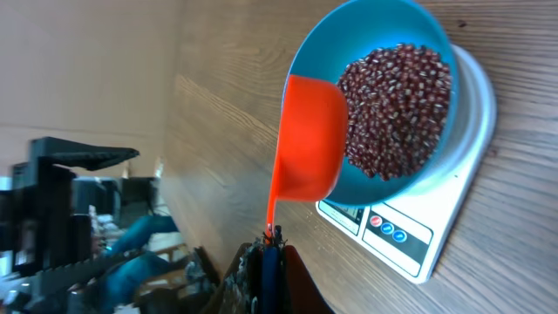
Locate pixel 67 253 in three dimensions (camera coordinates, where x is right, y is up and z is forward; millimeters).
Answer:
(-196, -92, 263)

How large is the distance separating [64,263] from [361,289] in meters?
0.310

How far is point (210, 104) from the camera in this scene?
67.8 centimetres

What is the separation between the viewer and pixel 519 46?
0.726 ft

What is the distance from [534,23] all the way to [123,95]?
0.906 m

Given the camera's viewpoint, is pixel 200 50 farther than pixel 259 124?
Yes

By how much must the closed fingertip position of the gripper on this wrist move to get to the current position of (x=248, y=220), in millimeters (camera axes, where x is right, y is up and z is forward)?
(-52, -86, 436)

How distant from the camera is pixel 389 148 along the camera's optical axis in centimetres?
25.1

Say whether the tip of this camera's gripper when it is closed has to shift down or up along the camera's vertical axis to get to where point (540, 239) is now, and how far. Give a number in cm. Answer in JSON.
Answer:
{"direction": "down", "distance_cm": 2.8}

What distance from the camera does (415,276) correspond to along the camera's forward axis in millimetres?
266

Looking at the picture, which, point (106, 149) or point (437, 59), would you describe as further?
point (106, 149)

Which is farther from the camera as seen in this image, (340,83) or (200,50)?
(200,50)

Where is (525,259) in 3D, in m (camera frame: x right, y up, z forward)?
(0.192, -0.080, 0.216)

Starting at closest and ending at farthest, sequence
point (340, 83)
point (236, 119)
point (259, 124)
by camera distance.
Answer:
point (340, 83), point (259, 124), point (236, 119)

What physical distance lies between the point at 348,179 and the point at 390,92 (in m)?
0.090

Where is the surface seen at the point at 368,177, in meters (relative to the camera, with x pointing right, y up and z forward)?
(0.089, -0.021, 0.275)

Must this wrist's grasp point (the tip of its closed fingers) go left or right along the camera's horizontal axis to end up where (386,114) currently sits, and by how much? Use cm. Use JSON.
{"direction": "right", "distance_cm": 9.8}

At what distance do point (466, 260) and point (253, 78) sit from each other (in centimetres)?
42.6

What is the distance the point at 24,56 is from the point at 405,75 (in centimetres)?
84.2

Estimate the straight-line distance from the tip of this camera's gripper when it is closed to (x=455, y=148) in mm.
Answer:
193

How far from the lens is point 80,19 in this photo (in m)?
0.697

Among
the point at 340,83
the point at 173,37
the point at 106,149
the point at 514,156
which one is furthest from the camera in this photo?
the point at 173,37

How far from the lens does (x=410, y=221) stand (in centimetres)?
26.6

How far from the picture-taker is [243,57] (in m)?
0.559

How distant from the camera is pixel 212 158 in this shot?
2.172ft

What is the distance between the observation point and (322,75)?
11.68 inches

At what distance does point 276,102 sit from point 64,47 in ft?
1.995
